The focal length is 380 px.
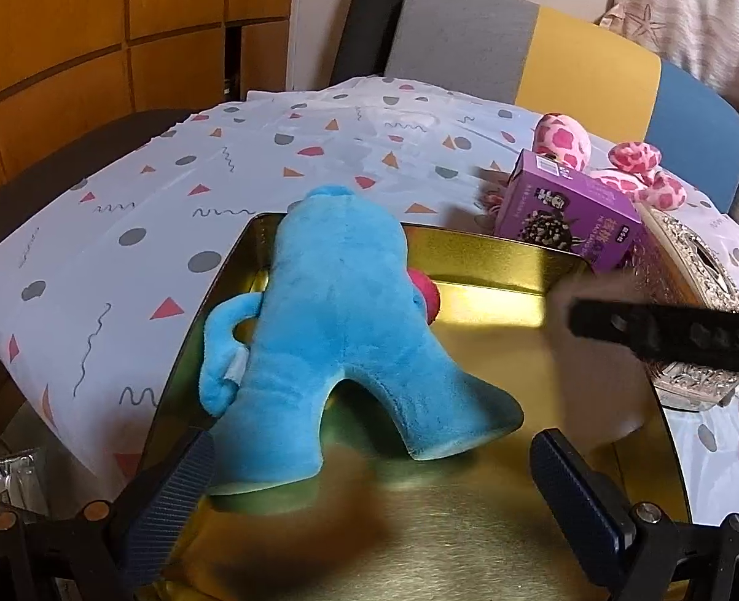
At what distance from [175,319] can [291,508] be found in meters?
0.163

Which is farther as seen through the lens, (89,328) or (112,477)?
(89,328)

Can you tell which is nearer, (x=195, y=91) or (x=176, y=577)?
(x=176, y=577)

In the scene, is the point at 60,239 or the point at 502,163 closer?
the point at 60,239

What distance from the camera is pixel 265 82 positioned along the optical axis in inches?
46.52

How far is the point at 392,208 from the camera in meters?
0.391

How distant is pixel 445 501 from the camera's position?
181 mm

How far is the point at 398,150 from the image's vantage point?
496 millimetres

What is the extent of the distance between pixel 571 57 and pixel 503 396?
3.304 ft

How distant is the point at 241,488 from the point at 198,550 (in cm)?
5.2

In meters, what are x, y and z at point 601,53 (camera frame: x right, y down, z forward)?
(0.612, -0.671, 0.704)

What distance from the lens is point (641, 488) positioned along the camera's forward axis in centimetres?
17.0

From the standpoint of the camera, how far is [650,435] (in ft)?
0.578

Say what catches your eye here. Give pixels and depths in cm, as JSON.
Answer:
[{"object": "blue plush toy", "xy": [337, 332], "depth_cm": 17.7}, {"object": "chair", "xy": [529, 43], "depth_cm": 76.9}, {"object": "gold tray", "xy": [436, 566], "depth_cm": 15.5}]

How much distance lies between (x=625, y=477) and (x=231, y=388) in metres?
0.253

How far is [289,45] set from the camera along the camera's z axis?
1.216m

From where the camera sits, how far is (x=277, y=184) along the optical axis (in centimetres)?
41.0

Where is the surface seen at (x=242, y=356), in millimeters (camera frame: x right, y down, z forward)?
(-64, 28, 181)
